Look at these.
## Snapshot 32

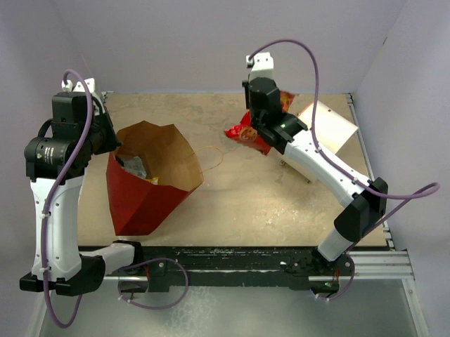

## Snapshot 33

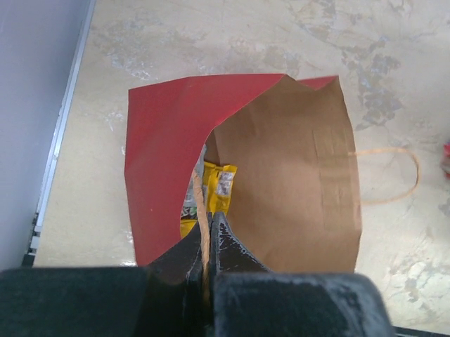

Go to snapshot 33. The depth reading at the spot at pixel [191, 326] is 5.9 centimetres.
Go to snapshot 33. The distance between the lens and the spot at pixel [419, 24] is 55.9 centimetres.
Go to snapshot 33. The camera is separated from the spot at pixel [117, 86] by 48.9 centimetres.
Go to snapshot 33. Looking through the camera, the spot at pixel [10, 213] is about 43.4 centimetres away.
